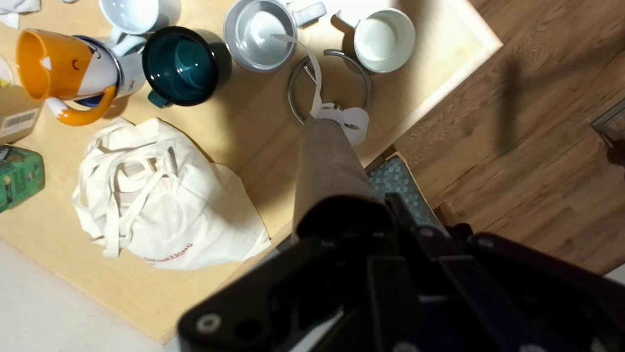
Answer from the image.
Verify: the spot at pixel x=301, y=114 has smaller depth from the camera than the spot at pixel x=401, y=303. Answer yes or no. no
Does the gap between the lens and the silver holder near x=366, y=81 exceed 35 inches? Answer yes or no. no
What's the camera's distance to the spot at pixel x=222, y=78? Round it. Close to 20 inches.
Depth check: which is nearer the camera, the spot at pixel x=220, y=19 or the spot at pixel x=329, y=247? The spot at pixel x=329, y=247, it seems.
